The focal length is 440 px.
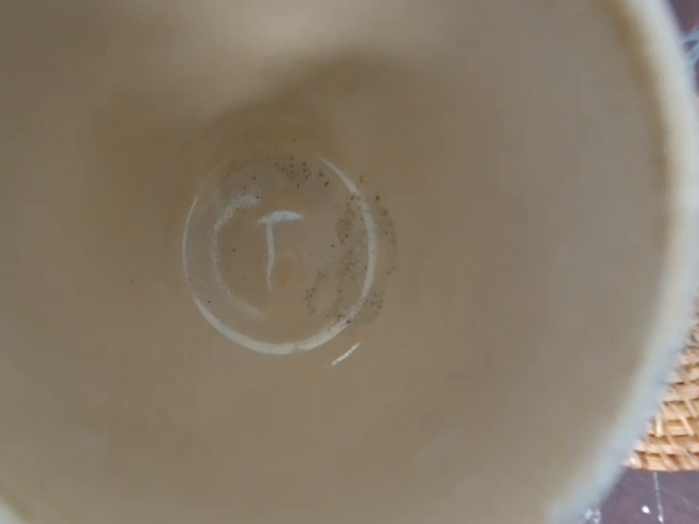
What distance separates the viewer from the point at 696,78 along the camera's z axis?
0.16m

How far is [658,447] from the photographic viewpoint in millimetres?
152

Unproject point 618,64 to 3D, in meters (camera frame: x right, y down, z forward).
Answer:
(0.027, -0.019, 0.052)

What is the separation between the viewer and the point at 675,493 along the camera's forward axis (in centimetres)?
15.8

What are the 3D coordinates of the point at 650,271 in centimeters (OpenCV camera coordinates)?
(2.9, 0.1, 4.9)

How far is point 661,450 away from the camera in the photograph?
0.498 ft

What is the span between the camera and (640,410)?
0.153 ft

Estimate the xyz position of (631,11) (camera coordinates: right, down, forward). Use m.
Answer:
(0.026, -0.022, 0.049)

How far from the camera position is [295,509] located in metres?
0.06

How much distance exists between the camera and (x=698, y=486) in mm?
159

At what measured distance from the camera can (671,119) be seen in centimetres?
4.8

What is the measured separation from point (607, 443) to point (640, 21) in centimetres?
3.8

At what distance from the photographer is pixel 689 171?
0.05 m
